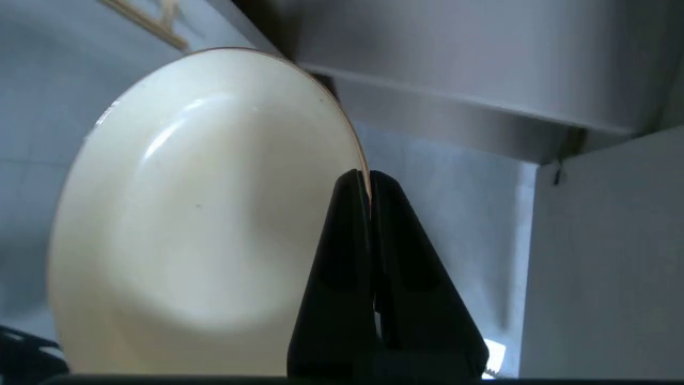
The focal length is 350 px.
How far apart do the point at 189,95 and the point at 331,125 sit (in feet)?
0.239

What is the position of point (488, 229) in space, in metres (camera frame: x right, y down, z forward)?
(0.311, 0.078, 0.739)

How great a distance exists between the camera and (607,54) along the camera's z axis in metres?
0.344

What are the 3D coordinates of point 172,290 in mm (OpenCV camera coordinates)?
(-78, 45, 160)

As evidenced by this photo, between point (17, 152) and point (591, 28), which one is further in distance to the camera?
point (17, 152)

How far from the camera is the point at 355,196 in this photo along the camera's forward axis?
0.110 metres

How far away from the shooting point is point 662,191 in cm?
26.6

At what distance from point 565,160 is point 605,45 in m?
0.149

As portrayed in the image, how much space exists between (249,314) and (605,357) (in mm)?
346

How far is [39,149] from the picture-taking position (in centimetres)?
58.9

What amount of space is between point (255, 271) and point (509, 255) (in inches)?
27.54

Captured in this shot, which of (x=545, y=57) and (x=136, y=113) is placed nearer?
(x=136, y=113)

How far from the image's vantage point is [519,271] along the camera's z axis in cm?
72.8

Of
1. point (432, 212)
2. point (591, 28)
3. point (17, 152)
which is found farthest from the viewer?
point (432, 212)

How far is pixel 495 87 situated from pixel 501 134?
0.899ft

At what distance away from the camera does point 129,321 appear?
0.152 meters

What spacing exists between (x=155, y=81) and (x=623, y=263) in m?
0.380

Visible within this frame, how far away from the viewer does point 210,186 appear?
0.168 m

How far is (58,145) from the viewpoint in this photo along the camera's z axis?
615mm

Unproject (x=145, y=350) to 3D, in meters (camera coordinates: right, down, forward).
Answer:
(-0.083, 0.067, 0.147)

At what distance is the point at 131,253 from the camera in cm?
16.2

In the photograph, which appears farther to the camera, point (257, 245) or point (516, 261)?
point (516, 261)

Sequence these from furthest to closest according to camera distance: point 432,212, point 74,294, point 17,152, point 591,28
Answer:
point 432,212 > point 17,152 > point 591,28 > point 74,294
